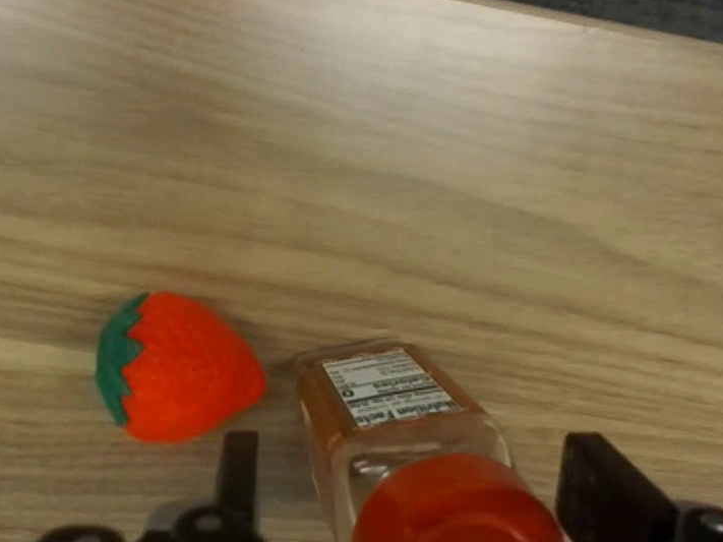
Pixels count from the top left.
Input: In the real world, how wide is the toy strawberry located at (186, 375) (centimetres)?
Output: 4.1 cm
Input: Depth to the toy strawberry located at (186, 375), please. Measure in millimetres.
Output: 204 mm
